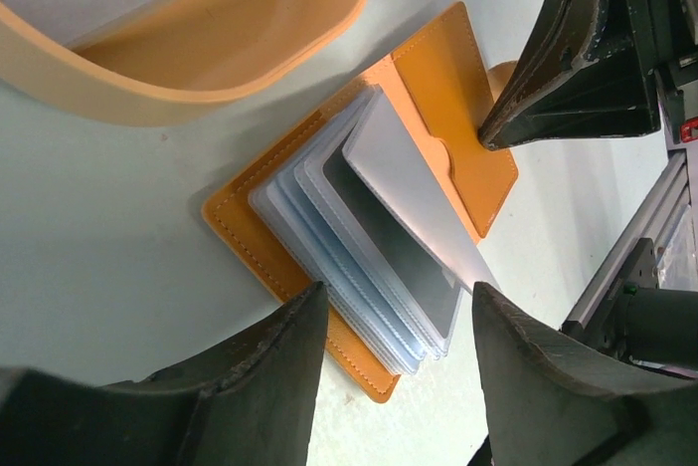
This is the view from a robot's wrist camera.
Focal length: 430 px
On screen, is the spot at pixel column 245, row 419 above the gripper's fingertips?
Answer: No.
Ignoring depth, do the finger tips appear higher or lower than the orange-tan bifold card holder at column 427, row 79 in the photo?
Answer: Lower.
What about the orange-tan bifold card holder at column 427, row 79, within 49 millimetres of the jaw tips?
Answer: No.
